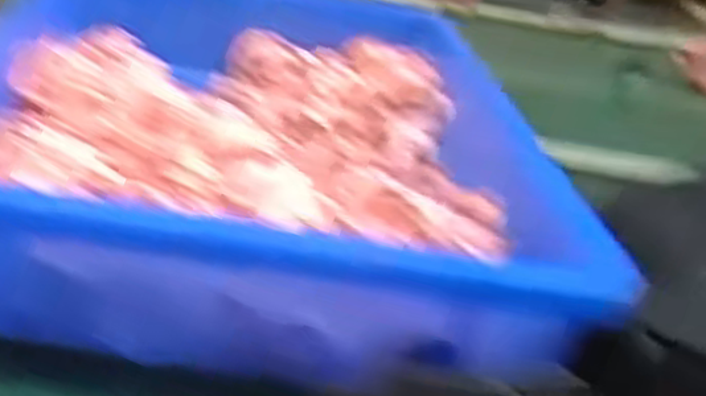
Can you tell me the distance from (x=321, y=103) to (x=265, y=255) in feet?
0.811

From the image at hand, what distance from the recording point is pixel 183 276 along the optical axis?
270mm

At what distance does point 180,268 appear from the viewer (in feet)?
0.879

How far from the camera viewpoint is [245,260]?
0.878ft

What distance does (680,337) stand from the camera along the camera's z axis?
0.280 m

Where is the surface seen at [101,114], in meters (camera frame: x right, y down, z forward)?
(-0.116, -0.039, 0.398)

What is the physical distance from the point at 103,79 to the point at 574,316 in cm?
24.6

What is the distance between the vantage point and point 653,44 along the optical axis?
3.422 ft

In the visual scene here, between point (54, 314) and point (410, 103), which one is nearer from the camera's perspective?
point (54, 314)

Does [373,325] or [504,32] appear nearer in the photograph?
[373,325]

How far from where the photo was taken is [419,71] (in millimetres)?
530

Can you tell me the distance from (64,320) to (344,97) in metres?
0.279

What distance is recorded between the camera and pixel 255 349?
0.290 m

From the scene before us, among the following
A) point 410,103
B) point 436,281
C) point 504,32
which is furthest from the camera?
point 504,32

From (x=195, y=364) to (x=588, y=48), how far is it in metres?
0.778

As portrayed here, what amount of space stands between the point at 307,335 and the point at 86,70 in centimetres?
20.5

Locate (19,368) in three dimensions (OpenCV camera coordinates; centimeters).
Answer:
(-11.1, 5.7, 27.6)

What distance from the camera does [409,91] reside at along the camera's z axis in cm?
50.8

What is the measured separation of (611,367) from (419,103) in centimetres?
24.1

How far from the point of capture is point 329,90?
20.40 inches

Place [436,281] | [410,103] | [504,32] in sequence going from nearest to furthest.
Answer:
[436,281] < [410,103] < [504,32]

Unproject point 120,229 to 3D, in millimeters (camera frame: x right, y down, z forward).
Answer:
(-70, 9, 257)

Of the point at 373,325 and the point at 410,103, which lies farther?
the point at 410,103
